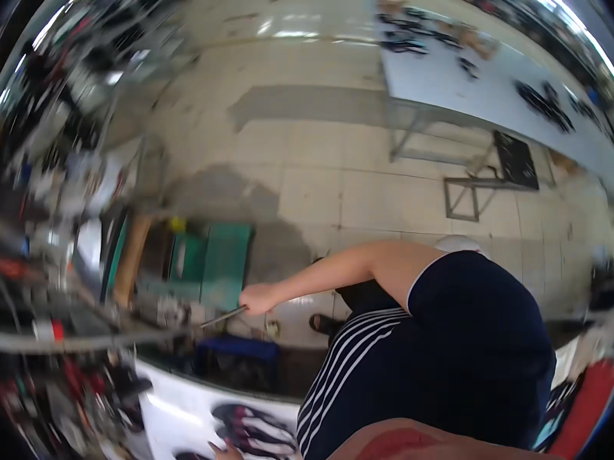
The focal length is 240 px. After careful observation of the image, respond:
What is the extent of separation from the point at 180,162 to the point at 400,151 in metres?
1.520

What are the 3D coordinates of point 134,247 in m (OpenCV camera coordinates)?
(-0.504, 0.059, 0.554)

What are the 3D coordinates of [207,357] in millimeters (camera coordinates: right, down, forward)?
(-519, 679, 1023)

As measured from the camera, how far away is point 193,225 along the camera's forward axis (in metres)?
1.310

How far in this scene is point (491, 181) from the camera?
3.795 ft

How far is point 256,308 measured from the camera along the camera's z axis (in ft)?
1.527

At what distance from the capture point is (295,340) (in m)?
1.260

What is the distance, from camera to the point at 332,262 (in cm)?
40.7

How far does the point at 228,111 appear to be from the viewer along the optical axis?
5.590 ft

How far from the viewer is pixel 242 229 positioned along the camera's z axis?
4.258ft

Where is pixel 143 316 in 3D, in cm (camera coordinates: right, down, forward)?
(-115.6, 63.6, 129.1)

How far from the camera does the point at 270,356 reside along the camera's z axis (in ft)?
3.720

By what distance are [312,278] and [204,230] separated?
3.518ft

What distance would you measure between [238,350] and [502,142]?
5.538 feet

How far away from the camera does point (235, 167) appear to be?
4.909 feet
